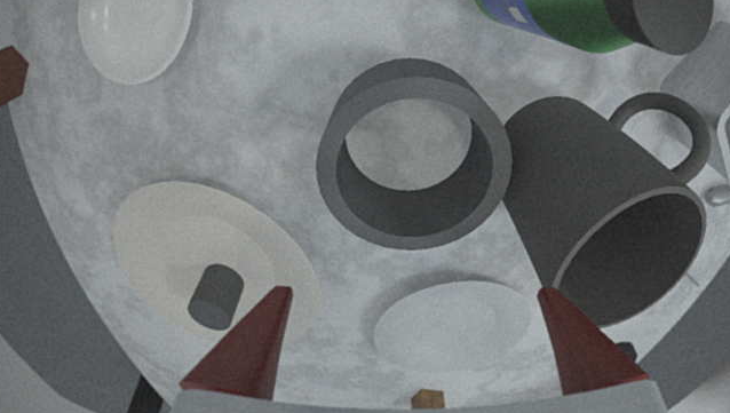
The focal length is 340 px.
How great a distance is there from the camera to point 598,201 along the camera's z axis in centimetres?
10.6

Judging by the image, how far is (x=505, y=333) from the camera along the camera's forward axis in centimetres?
29.5

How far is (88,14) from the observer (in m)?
0.14

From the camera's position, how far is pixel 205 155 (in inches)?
8.40

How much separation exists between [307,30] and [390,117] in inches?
2.73

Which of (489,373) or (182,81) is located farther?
(489,373)

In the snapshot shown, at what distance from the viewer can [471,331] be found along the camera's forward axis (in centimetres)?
30.3

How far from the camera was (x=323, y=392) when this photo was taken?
39.9 centimetres

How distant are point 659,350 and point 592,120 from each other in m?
2.81

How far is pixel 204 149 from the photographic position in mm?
211

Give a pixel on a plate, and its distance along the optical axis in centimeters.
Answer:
(204, 236), 24.8 centimeters

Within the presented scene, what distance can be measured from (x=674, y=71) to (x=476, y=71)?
0.15 metres

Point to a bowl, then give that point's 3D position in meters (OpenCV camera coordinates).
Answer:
(135,13), at (-0.141, -0.117, 0.154)

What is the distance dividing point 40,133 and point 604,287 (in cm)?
43.3

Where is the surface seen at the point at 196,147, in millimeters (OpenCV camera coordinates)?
(-113, -40, 210)

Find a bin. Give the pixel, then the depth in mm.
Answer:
(723, 89), 113 mm

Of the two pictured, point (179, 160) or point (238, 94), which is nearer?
point (238, 94)

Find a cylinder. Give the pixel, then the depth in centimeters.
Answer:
(216, 298), 23.8 centimeters

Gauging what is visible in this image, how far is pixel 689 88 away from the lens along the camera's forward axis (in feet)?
0.45

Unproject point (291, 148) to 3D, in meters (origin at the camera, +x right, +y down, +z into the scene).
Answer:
(-0.046, -0.036, 0.209)

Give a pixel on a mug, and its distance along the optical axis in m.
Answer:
[593,185], 0.112 m

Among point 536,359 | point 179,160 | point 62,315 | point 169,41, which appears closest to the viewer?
point 169,41
